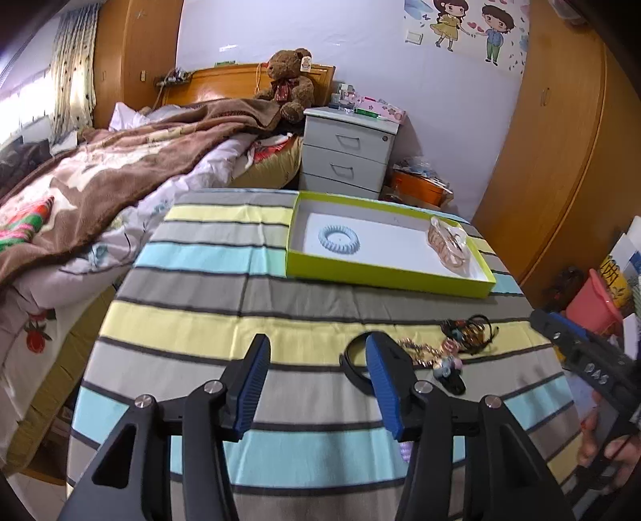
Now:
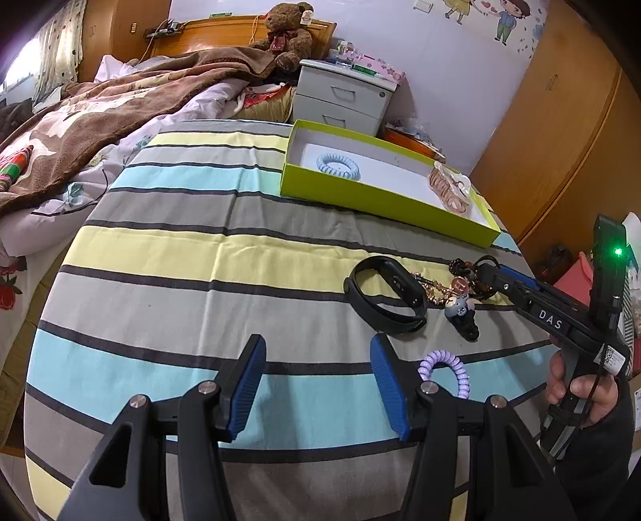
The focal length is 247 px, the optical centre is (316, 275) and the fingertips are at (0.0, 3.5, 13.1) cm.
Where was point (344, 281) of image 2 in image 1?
[339, 357]
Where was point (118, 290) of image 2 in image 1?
[154, 363]
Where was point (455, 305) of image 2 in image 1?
[441, 368]
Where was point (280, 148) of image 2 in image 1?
[285, 222]
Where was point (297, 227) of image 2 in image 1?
[300, 307]
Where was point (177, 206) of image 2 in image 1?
[197, 289]
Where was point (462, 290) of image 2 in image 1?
[451, 350]
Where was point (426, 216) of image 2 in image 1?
[419, 282]
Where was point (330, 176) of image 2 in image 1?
[328, 257]
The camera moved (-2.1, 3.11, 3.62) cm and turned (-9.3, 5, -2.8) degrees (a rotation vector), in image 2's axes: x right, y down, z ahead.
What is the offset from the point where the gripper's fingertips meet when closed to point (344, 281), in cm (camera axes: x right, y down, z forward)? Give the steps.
Same point in image 1: (339, 357)
Lens distortion: too large to triangulate
Depth by eye ≈ 17.6 cm
Right of the camera = (x − centre x) × depth / focal length = (344 − 316) × 17.6 / 247 = 2.0 cm
Down from the camera = (y − centre y) × depth / focal length = (281 − 275) × 17.6 / 247 = 0.4 cm
From the fingertips = (right, down, depth) − fingertips = (2.0, 0.4, 17.6) − (0.0, 3.5, 13.1) = (2.0, -3.1, 4.5) cm
If I closed now, would that point be between the fingertips? no
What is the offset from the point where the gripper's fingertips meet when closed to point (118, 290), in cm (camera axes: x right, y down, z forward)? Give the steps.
Same point in image 1: (154, 363)
Lens distortion: too large to triangulate
Depth by eye ≈ 13.1 cm
Right of the camera ≈ -13.9 cm
Down from the camera ≈ 1.0 cm
From the fingertips = (right, down, depth) − fingertips = (-13.9, 1.0, 13.1) − (0.0, 3.5, 13.1) = (-13.9, -2.5, 0.0) cm
If I closed now, would that point be between the fingertips? no
